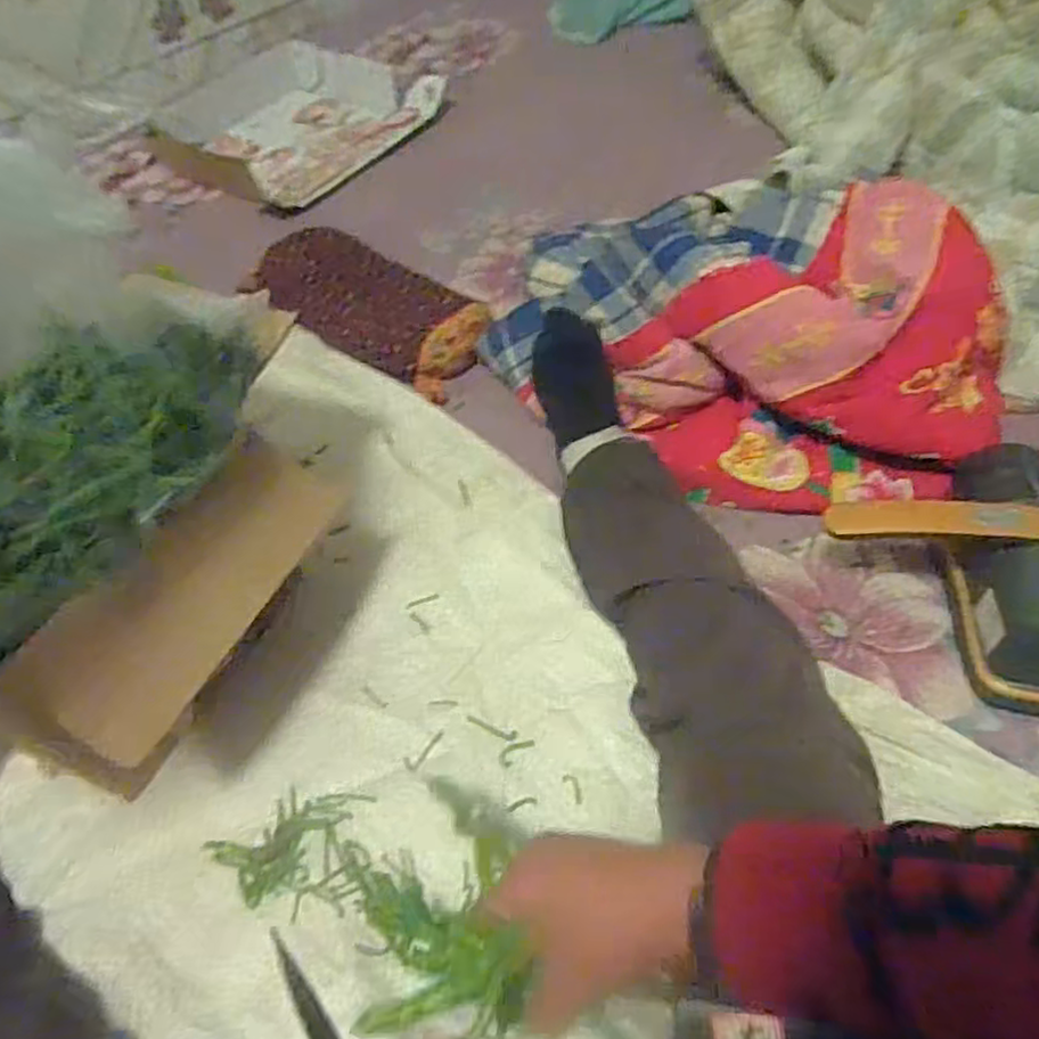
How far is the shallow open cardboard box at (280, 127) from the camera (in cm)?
119.9
